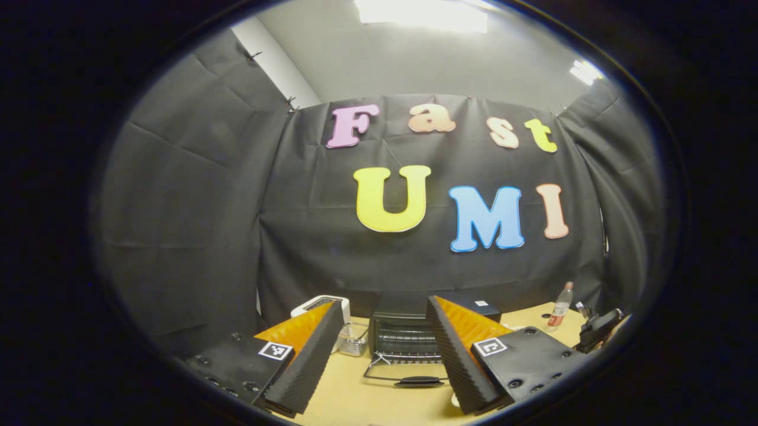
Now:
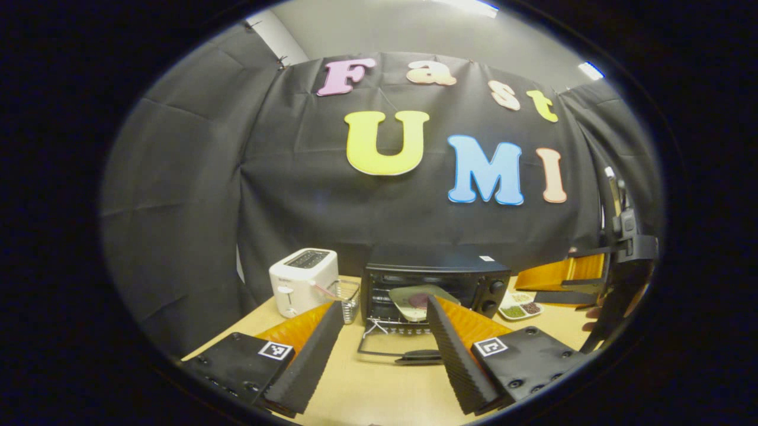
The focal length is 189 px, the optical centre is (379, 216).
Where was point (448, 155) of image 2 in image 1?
[450, 208]
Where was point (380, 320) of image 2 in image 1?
[384, 354]
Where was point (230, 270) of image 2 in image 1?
[250, 308]
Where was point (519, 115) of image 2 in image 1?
[518, 153]
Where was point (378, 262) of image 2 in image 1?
[386, 310]
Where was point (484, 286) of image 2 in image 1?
hidden
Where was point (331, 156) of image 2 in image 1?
[343, 211]
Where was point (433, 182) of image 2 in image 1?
[437, 235]
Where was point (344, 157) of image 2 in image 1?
[354, 213]
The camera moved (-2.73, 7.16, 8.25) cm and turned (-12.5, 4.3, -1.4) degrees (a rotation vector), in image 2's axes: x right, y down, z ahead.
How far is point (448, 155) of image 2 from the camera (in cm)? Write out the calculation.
In image 1: (450, 208)
Lens distortion: too large to triangulate
Estimated depth ≈ 69.0 cm
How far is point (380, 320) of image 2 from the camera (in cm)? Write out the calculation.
In image 1: (384, 354)
Lens distortion: too large to triangulate
Estimated depth ≈ 41.4 cm
